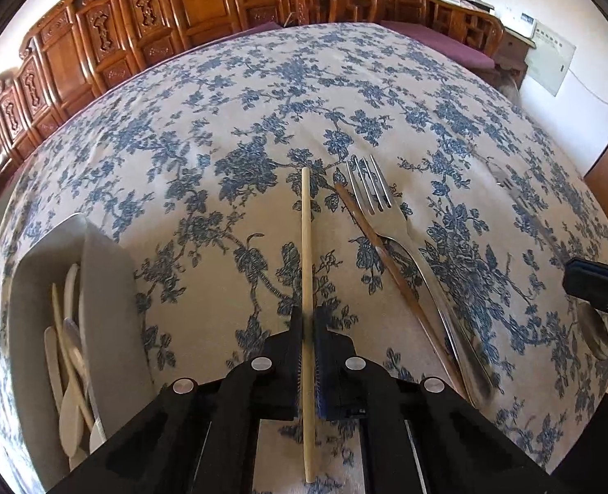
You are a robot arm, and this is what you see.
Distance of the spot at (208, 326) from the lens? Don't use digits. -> thirteen centimetres
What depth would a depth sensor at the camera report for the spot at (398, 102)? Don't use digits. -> twenty-three centimetres
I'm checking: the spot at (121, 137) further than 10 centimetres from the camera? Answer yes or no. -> yes
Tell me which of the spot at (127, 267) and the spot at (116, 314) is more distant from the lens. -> the spot at (127, 267)
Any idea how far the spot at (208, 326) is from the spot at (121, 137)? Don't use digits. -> twenty-nine centimetres
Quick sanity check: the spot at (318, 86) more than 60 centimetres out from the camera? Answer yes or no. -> no
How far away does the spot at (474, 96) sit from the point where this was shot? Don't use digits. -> twenty-five centimetres
